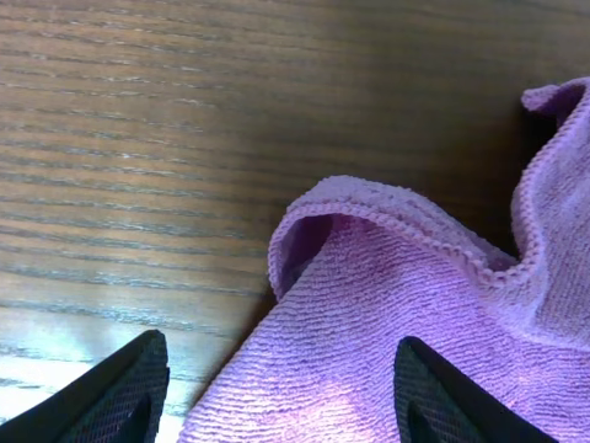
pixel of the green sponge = Can't see any green sponge.
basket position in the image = Not in frame.
